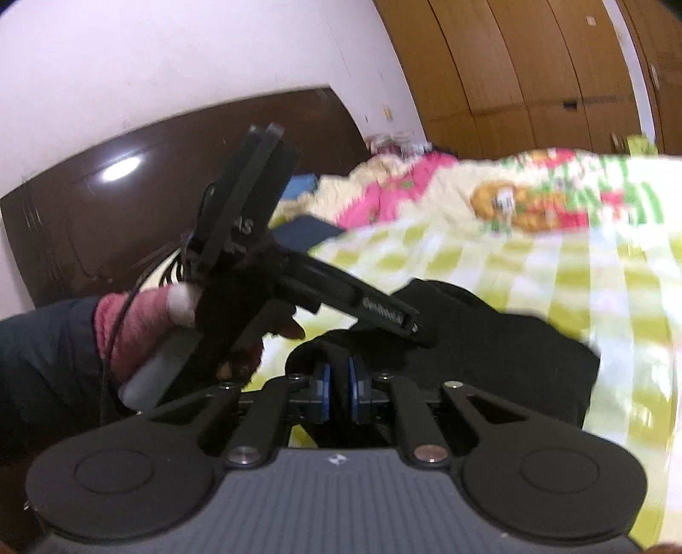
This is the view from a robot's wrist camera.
### Can you tell me whether the point at (367, 207) or the point at (210, 313) is closer to the camera?
the point at (210, 313)

### Please report the distance between the lens and the point at (231, 330).
6.6 in

### how far is it the point at (202, 310) to the point at (367, 207)
31.8 in

### please estimate depth for the point at (258, 50)
44.6 in

